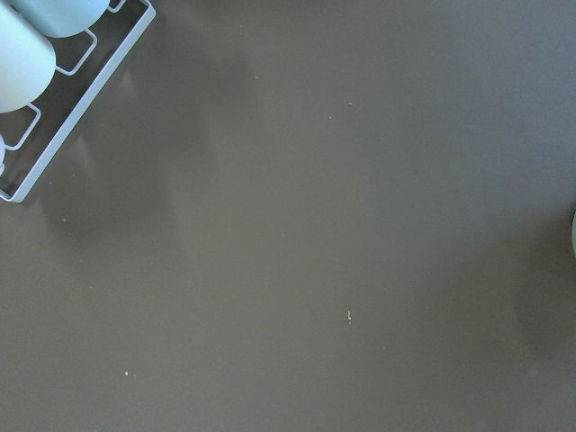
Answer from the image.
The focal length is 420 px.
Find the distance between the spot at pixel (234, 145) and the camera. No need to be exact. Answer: 379 mm
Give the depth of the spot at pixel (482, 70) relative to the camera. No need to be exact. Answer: 369 mm
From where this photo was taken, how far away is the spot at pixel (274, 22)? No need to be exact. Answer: 381 mm
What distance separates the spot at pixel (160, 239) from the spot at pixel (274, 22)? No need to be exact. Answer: 223 mm
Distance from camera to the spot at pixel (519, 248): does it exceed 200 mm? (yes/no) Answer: yes
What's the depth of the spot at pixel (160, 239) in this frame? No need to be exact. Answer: 379 mm
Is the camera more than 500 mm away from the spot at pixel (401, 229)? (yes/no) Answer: no
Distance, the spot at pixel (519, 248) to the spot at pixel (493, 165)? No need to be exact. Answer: 76 mm
